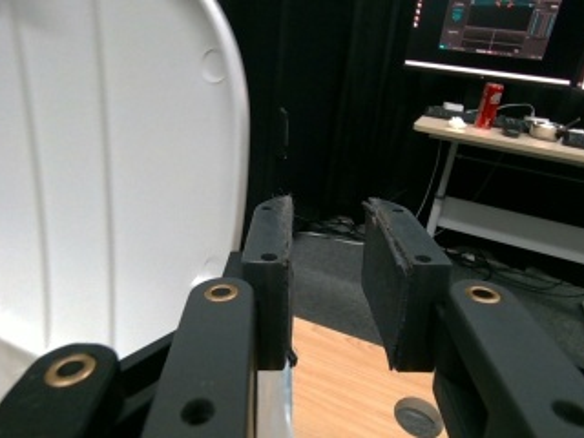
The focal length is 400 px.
> Depth reading at point <424, 103>?
Around 5.8 feet
> How far does point <258, 46> sit from point <424, 103>?
Around 2.8 feet
> Camera-to-point <579, 159> range?
Around 3.7 feet
